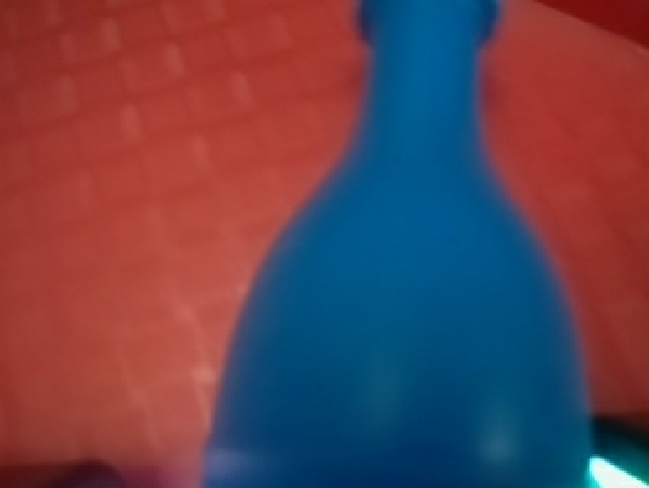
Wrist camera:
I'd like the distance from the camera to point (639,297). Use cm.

approximately 7.5 cm

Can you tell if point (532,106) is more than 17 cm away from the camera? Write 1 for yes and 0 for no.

0

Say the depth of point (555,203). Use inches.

approximately 3.1 in

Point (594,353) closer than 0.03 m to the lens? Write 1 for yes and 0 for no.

0

